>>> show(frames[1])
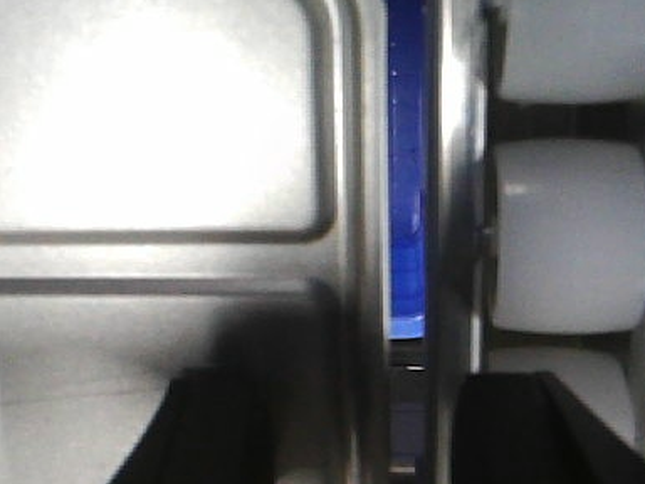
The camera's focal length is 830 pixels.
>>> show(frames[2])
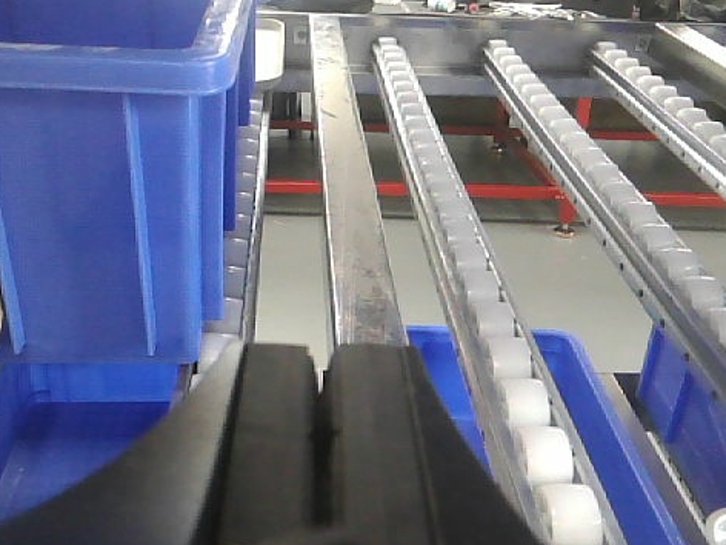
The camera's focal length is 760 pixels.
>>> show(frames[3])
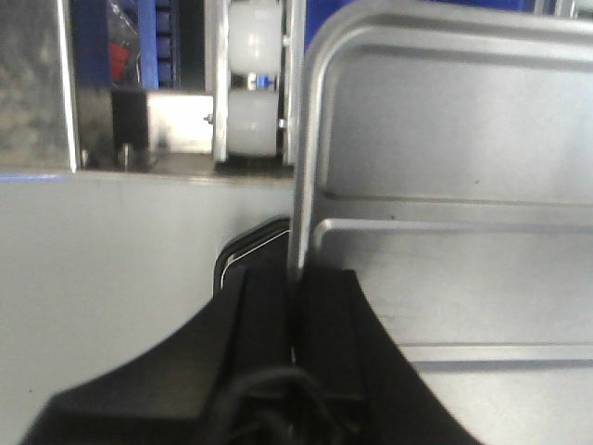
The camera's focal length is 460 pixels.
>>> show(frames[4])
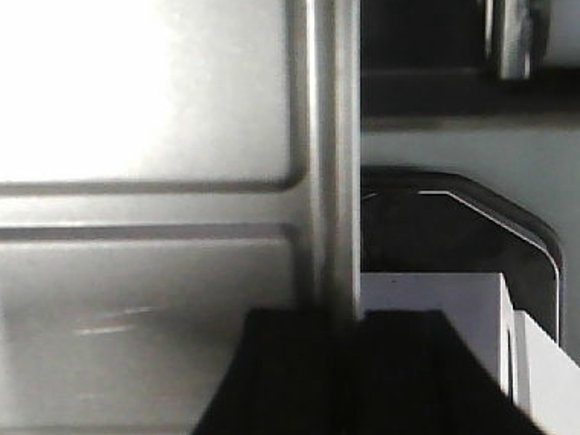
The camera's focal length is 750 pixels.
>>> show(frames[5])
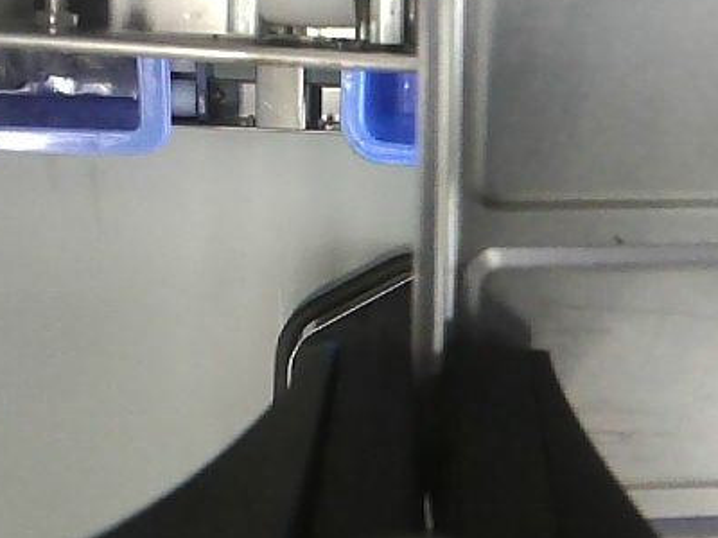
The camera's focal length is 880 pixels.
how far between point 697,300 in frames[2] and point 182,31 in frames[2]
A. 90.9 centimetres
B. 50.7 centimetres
B
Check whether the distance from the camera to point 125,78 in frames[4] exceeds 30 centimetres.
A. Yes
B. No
B
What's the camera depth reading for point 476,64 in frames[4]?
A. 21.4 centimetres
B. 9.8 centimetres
A
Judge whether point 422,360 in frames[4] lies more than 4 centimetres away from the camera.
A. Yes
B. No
A
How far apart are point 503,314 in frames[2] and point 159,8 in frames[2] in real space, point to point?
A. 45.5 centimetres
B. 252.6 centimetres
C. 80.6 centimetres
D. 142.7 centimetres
A
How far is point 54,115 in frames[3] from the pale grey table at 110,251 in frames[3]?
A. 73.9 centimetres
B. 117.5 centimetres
A
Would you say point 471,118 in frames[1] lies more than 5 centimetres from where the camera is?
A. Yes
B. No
A
